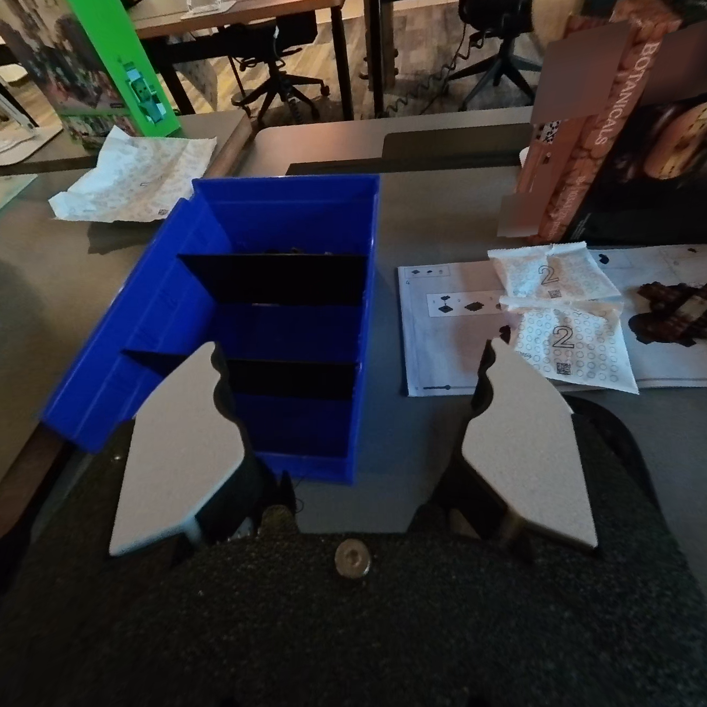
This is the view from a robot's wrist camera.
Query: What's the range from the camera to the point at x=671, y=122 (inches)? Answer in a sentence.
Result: The point at x=671, y=122 has a depth from the camera of 9.8 inches.
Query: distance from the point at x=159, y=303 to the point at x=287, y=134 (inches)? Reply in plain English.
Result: Straight-line distance, the point at x=159, y=303 to the point at x=287, y=134: 20.3 inches.
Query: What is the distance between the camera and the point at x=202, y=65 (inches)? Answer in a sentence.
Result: The camera's distance to the point at x=202, y=65 comes out to 80.0 inches.
